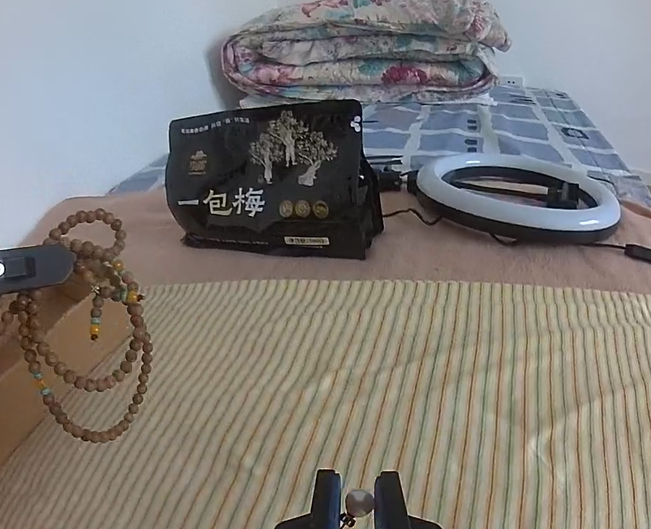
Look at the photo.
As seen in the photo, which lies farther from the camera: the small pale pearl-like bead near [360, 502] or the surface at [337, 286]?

the surface at [337, 286]

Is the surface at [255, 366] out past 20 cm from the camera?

yes

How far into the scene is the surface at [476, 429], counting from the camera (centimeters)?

24.6 cm

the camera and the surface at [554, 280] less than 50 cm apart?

yes

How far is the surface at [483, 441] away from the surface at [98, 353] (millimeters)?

317 mm

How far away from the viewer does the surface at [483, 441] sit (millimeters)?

238 mm

